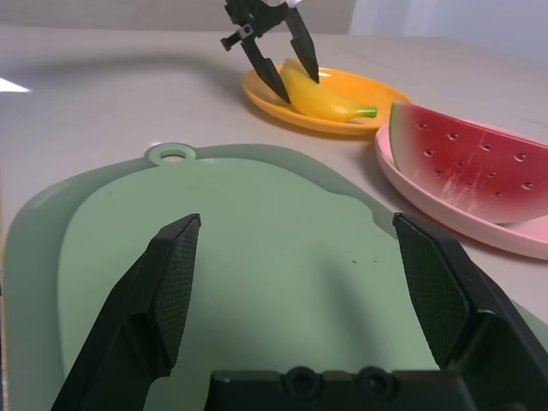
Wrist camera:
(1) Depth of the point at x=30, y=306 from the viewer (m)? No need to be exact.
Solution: The estimated depth of the point at x=30, y=306 from the camera is 0.15m.
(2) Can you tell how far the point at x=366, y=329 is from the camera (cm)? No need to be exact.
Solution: Looking through the camera, the point at x=366, y=329 is about 16cm away.
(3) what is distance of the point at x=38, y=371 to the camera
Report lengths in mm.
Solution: The z-distance from the camera to the point at x=38, y=371 is 125mm.
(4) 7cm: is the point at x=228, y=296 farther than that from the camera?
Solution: Yes
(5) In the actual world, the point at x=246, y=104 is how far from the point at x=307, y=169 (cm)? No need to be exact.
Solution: The point at x=307, y=169 lies at a distance from the point at x=246, y=104 of about 14cm.
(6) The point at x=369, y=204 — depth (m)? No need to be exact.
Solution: The point at x=369, y=204 has a depth from the camera of 0.24m.
